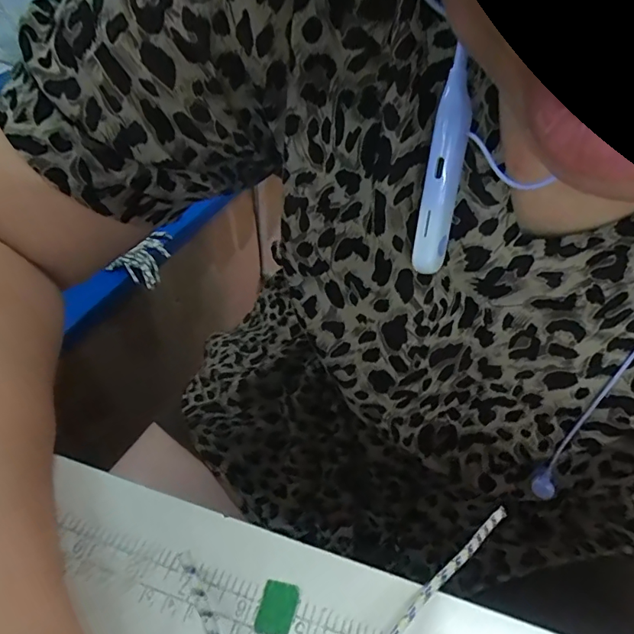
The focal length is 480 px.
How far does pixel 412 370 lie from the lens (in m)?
0.282

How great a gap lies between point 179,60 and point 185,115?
0.022m

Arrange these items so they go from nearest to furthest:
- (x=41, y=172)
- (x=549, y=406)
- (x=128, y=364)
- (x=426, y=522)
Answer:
1. (x=41, y=172)
2. (x=549, y=406)
3. (x=426, y=522)
4. (x=128, y=364)

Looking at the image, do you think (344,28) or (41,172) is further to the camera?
(41,172)

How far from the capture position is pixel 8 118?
0.758ft

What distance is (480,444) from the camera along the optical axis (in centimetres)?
31.5

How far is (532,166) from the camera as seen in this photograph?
0.741 feet

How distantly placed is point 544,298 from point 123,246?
23.7 cm

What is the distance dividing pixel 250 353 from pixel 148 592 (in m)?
0.290

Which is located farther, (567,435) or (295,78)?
(567,435)

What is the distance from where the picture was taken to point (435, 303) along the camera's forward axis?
25.5cm

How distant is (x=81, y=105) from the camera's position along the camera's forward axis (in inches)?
8.53

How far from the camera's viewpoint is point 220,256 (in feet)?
2.453

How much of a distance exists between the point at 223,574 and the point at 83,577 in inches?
2.29

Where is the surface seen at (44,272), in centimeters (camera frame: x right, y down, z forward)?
(-15.1, -2.5, 26.7)

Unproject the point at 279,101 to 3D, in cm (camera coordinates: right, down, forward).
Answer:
(-1.8, -10.1, 22.4)

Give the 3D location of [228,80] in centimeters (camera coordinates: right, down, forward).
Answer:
(-4.1, -10.8, 21.8)

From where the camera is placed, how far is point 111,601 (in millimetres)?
197

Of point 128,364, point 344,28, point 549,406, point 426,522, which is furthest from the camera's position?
point 128,364

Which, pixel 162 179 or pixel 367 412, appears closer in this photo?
pixel 162 179

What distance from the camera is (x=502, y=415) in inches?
11.60

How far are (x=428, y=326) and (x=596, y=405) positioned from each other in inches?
3.90

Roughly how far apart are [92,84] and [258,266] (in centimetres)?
69.3
